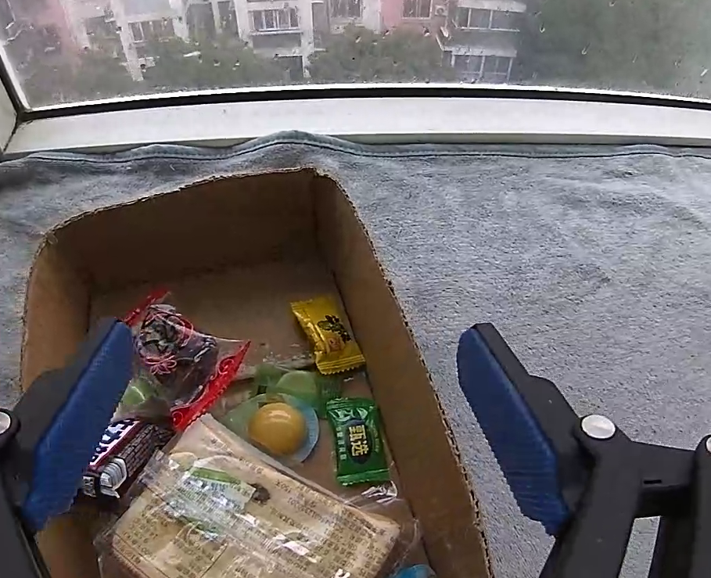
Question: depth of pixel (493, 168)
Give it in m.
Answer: 0.347

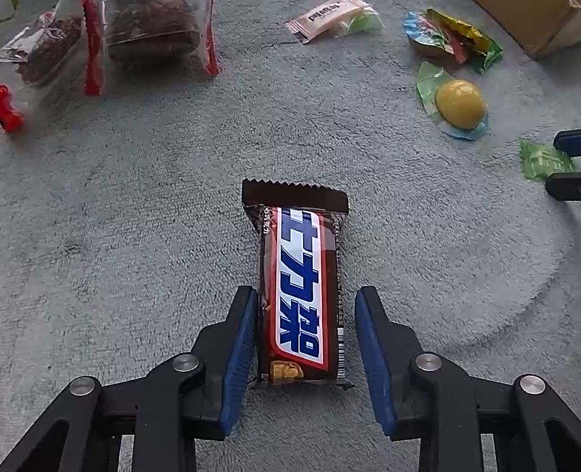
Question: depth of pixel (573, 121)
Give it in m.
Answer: 0.188

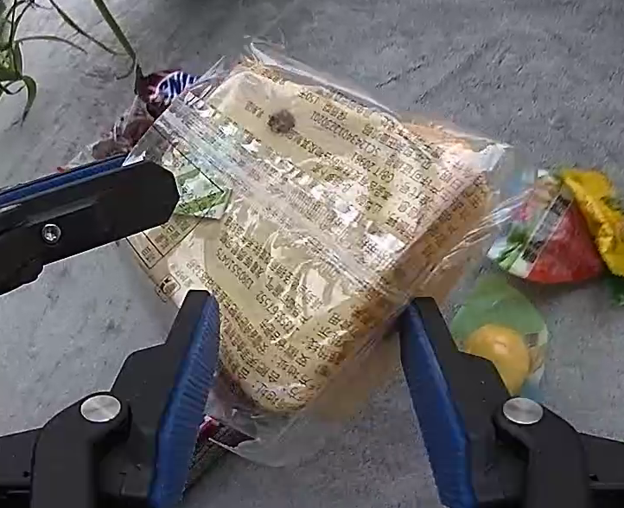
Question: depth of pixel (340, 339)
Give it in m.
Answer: 0.116

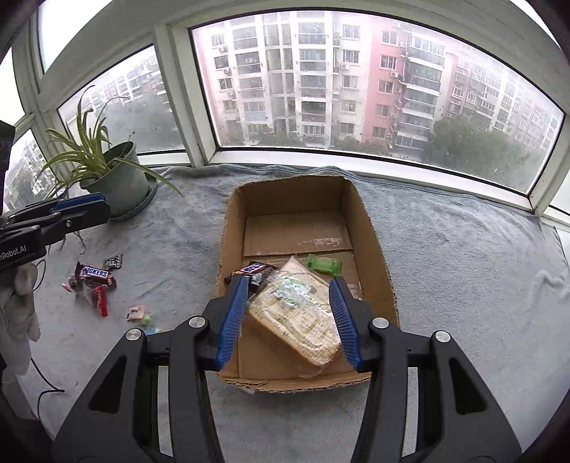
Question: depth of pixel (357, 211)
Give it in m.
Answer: 0.281

